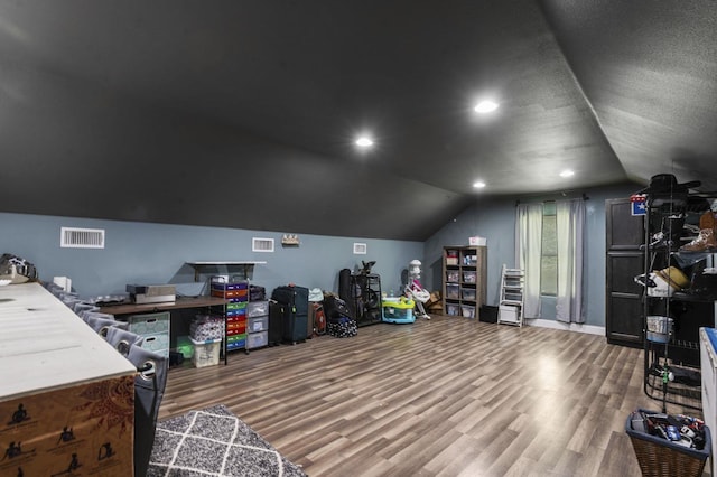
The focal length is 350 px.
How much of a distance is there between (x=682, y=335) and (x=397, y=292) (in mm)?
4769

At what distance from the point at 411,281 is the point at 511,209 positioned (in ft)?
8.60

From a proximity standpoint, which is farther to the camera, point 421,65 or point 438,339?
point 438,339

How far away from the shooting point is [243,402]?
3068mm

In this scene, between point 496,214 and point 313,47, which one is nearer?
point 313,47

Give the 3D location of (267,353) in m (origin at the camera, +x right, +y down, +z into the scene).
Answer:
(-1.21, 1.53, 4.60)

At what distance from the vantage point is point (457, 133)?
3.54 metres

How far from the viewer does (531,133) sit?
3488mm

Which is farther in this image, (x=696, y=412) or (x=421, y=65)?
(x=696, y=412)

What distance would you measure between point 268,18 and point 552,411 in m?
3.64

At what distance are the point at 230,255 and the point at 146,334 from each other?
1.63 metres

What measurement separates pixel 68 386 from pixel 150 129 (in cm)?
290

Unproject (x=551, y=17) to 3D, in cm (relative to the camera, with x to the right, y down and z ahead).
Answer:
(97, -111, 174)

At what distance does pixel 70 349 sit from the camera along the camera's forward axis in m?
1.21

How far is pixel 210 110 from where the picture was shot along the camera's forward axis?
3.02 metres

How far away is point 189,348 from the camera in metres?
4.39

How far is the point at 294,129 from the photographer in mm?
3467

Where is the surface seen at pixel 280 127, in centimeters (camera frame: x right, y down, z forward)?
(-77, -110, 341)

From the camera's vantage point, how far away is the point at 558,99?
8.86ft

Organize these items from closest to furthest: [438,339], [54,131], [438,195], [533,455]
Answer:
1. [533,455]
2. [54,131]
3. [438,339]
4. [438,195]

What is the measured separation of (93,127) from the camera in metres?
2.98

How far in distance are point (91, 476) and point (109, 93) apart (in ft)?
9.11

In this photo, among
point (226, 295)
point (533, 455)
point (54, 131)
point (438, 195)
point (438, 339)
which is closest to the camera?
point (533, 455)
